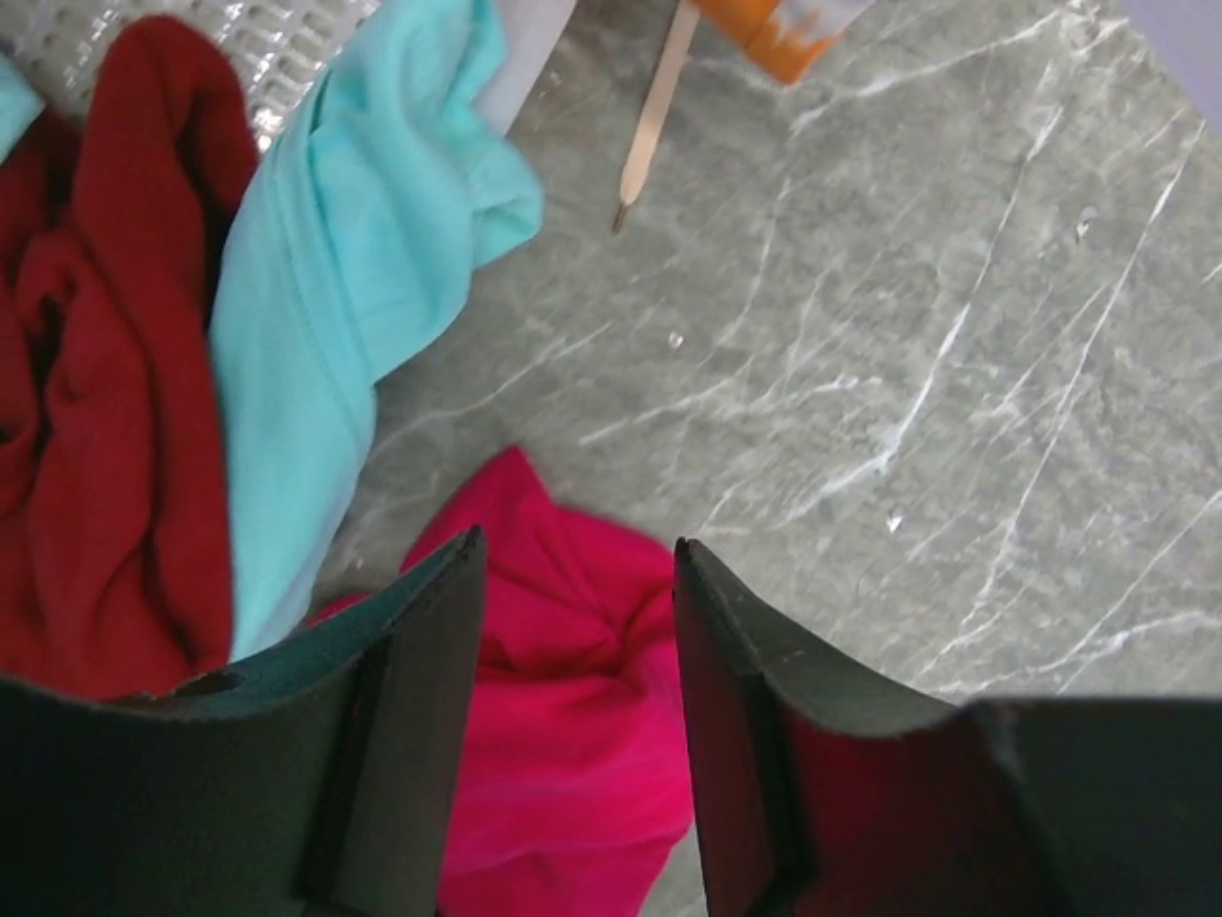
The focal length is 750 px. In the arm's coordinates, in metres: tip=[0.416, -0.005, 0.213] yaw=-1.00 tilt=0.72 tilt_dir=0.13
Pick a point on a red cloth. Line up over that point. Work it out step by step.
Red cloth: pixel (117, 602)
Going straight down, the gripper lands at: (442, 401)
Offset right in the picture ≈ -0.104 m
Offset up in the picture ≈ -0.031 m
Picture right, in the arm's axes = (cos(yaw), sin(yaw)) = (cos(-1.00), sin(-1.00)) = (0.540, -0.841)
Picture up, in the arm's axes = (-sin(yaw), cos(yaw)) = (0.841, 0.540)
Move = offset right * picture right + offset up * picture up = -0.104 * (0.540, -0.841) + (-0.031) * (0.841, 0.540) = (-0.082, 0.071) m
New position = tip + move = (0.416, -0.005) + (-0.082, 0.071) = (0.334, 0.066) m
Distance to move = sqrt((-0.082)^2 + 0.071^2) = 0.108 m
Lined up to begin with (within 0.02 m)? 0.108 >= 0.02, so no
